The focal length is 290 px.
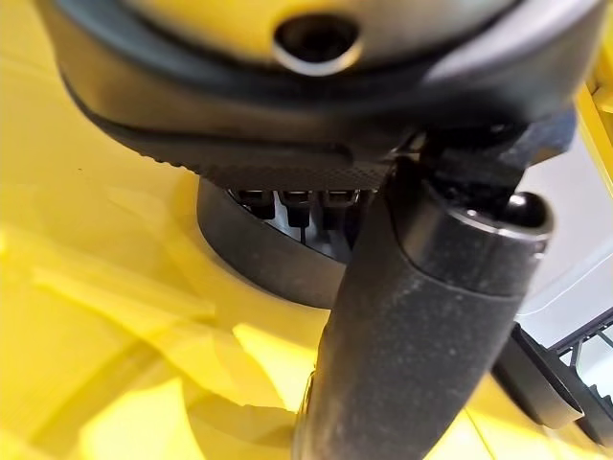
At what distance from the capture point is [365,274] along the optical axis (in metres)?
0.075

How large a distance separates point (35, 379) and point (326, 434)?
10.2 cm

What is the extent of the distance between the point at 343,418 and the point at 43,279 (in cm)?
13.3

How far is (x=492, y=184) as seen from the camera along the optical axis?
62 millimetres

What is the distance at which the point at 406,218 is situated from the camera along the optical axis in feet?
0.214

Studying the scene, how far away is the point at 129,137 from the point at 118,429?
0.348 ft

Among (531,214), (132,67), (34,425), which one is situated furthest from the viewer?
(34,425)

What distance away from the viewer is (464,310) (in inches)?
2.54

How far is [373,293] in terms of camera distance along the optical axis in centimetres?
7.3

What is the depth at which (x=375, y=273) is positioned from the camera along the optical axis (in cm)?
7.2

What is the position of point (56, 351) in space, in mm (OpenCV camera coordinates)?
(-100, 41, 109)

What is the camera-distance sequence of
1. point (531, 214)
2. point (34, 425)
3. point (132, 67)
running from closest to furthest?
point (132, 67)
point (531, 214)
point (34, 425)

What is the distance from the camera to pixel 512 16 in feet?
0.129

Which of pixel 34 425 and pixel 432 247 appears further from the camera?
pixel 34 425

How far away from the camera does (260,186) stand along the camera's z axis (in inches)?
3.46

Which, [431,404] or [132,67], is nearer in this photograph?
[132,67]

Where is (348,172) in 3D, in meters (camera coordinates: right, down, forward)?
(0.007, -0.017, 0.074)

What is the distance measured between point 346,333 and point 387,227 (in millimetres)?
32

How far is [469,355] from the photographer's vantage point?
0.068 m

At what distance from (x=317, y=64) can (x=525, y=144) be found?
1.77 inches

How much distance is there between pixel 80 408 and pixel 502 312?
0.450 feet

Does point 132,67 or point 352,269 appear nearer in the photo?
point 132,67

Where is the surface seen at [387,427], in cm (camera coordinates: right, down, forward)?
(1.8, 5.1, 7.9)
